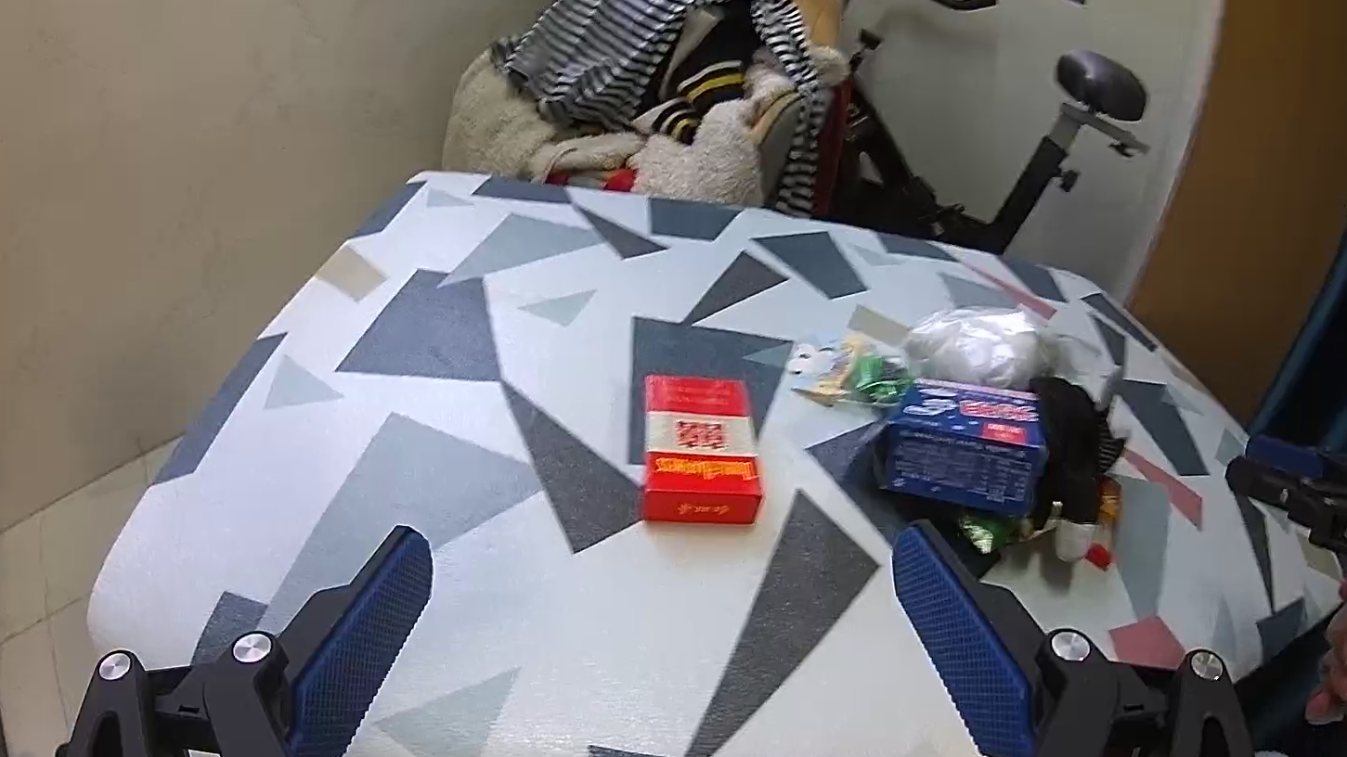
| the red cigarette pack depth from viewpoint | 29 cm |
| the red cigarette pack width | 6 cm |
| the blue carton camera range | 25 cm |
